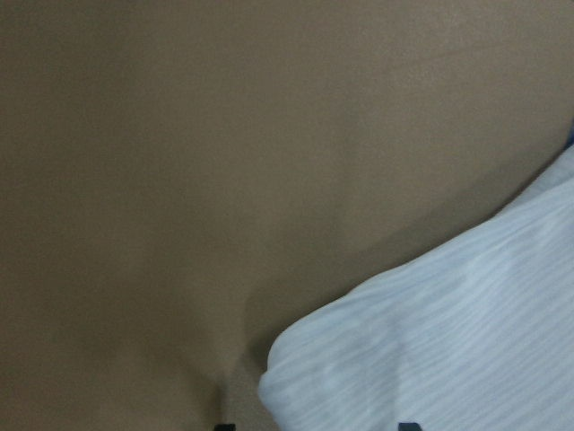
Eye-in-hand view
Work out how far the spot at 214,312 is from the camera's viewpoint. No need to be exact. -> 15 centimetres
Work out how far the spot at 557,25 is from the camera's viewpoint. No need to be exact. -> 19 centimetres
Work out how far the spot at 390,114 is from the camera's viewpoint. No need to be exact. -> 17 centimetres
Work out how far the spot at 129,233 is from the camera's viewpoint. No need to be exact. -> 15 centimetres
Work out how far the spot at 78,160 is from the camera's viewpoint. No need to be exact. -> 14 centimetres
Work out how far the spot at 389,369 is from the camera's viewpoint. No need to be exact. -> 17 centimetres
Give the depth of the spot at 365,123 relative to the camera. No need to be exact. -> 17 centimetres
